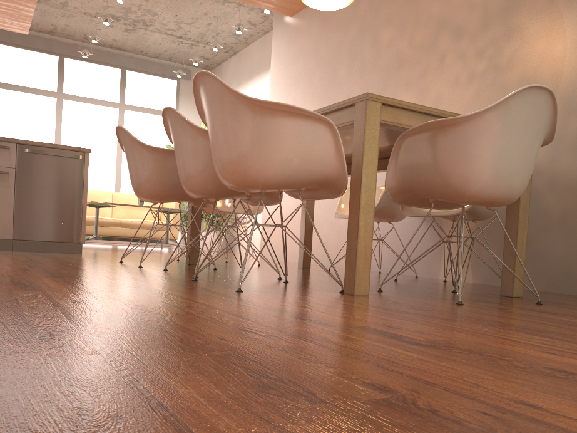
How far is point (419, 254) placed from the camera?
4361 millimetres

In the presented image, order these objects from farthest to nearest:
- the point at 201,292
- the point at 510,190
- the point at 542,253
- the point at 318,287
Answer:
the point at 542,253 > the point at 318,287 > the point at 510,190 > the point at 201,292

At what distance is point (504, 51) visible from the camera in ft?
12.6

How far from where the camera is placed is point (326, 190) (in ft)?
7.96

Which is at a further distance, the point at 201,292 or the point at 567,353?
the point at 201,292

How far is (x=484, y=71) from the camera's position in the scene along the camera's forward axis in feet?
13.0

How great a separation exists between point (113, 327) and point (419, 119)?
1.70m

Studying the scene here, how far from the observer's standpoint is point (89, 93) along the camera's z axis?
381 inches

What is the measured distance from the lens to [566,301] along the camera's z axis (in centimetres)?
264

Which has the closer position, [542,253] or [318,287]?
[318,287]

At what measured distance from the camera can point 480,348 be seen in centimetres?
112

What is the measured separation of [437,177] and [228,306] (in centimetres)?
116

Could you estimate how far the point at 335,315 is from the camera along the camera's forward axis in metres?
1.53

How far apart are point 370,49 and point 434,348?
4.47 meters

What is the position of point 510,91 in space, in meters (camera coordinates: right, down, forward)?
(1.48, -0.83, 3.76)

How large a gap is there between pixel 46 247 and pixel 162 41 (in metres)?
5.72

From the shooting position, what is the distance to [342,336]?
3.83 ft

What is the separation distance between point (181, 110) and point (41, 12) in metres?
2.83

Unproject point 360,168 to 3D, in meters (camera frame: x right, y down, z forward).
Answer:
(0.29, -0.19, 2.24)

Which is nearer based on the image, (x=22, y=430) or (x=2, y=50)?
(x=22, y=430)

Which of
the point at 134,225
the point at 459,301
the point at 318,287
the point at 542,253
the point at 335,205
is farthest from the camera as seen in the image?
the point at 134,225

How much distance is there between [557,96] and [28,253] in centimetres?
385

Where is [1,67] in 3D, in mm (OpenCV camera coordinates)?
(-4576, -2353, 9027)
